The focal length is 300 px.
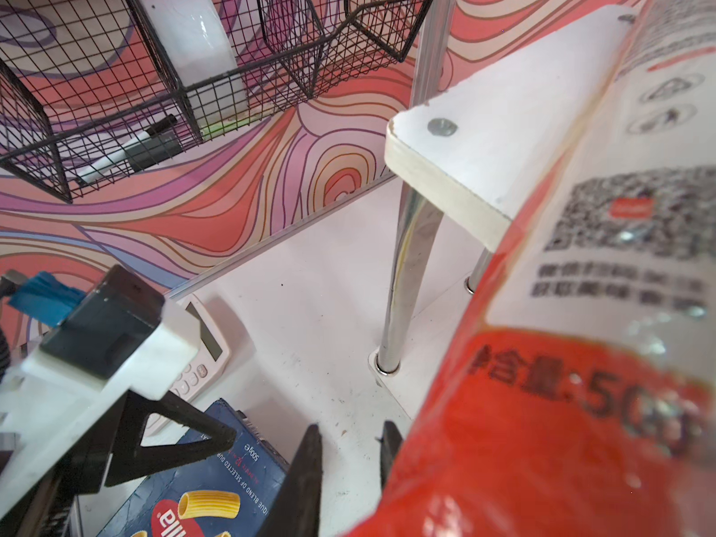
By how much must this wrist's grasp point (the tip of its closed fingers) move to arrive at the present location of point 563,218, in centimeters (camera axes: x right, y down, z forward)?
(5.4, -6.1, -2.0)

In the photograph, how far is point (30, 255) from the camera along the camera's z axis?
0.374m

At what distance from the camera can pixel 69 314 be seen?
0.105m

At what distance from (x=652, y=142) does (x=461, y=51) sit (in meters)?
0.540

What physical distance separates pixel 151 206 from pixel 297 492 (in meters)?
0.483

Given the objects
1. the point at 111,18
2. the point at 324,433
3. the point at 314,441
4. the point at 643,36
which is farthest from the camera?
the point at 324,433

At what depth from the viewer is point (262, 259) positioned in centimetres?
51.8

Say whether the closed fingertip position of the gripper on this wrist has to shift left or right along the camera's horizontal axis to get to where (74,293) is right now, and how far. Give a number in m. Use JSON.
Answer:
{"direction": "left", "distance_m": 0.104}

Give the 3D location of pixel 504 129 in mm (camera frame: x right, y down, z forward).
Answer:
(60, -54, 126)

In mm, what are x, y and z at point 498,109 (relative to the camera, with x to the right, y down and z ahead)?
(61, -65, 134)

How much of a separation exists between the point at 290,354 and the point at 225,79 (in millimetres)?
326

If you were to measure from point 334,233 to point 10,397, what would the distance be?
463mm

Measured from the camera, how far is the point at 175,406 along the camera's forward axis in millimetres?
194

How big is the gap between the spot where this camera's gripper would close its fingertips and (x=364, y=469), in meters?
0.316

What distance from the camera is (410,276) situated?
0.674ft

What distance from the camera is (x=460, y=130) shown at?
0.127m

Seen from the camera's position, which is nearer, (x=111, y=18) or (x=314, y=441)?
(x=314, y=441)

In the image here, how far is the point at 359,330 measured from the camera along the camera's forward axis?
1.477 feet

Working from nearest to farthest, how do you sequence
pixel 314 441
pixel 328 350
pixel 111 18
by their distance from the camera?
pixel 314 441 < pixel 111 18 < pixel 328 350

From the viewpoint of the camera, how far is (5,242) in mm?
349

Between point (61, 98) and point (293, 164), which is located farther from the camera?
point (293, 164)

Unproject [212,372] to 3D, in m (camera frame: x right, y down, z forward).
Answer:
(-0.193, 0.130, 0.392)

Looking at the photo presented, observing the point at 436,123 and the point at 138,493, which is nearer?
the point at 436,123

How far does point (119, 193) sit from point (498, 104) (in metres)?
0.463

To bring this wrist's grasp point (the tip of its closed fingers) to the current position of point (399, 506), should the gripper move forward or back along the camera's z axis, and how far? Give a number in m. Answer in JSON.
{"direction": "back", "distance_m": 0.045}

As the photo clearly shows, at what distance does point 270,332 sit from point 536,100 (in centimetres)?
41.0

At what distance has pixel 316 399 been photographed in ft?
1.311
